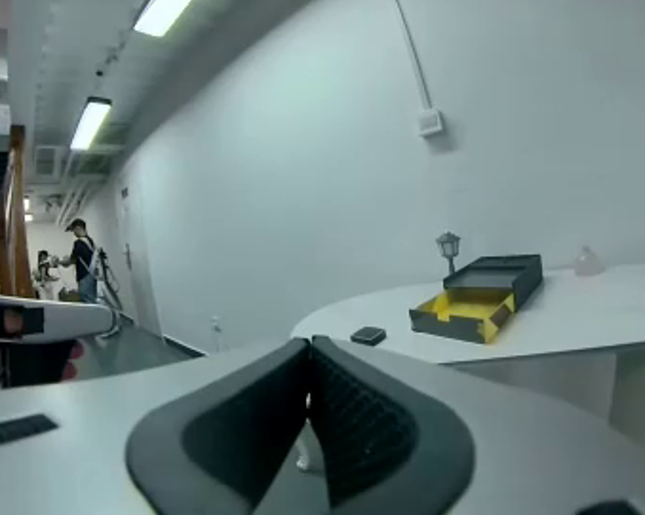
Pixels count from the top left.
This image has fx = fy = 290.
Camera distance of pixel 288,367? [cm] -> 9.9
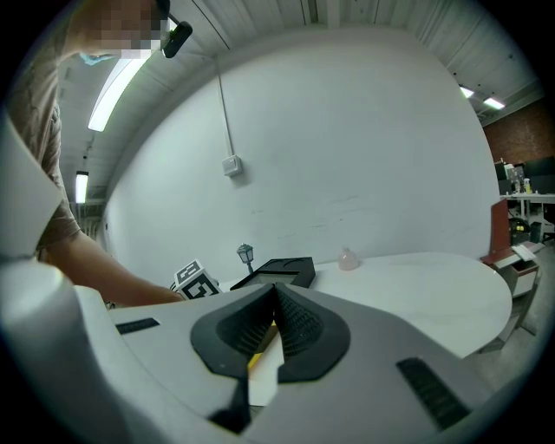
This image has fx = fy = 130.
Camera distance of pixel 253,326? [cm] -> 7.3
